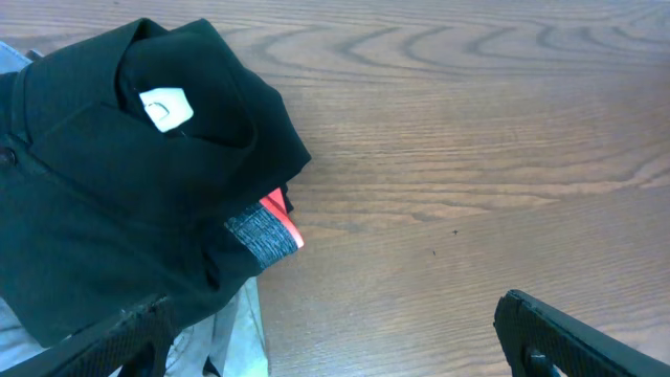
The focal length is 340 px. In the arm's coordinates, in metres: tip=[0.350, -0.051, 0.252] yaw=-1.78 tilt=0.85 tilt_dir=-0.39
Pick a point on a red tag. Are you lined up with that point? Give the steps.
Red tag: at (280, 214)
Spot straight below the gripper: (282, 318)
Offset right in the picture ≈ -0.011 m
Offset up in the picture ≈ 0.085 m
Picture right, in the arm's axes = (cos(yaw), sin(yaw)) = (cos(-1.78), sin(-1.78)) = (-0.208, -0.978)
Picture up, in the arm's axes = (-sin(yaw), cos(yaw)) = (0.978, -0.208)
Move = offset right × picture right + offset up × picture up = -0.011 × (-0.208, -0.978) + 0.085 × (0.978, -0.208) = (0.085, -0.007) m
Goal = tip + move = (0.350, -0.051) + (0.085, -0.007) = (0.435, -0.058) m
Distance to move = √(0.085² + (-0.007)²) = 0.085 m
Lined up (within 0.02 m)? 0.085 ≥ 0.02, so no
